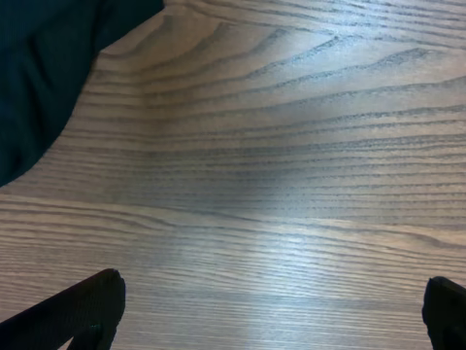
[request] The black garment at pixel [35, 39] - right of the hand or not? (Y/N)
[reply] N.
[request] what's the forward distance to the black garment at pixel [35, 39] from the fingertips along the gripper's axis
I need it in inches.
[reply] 3.9 inches.
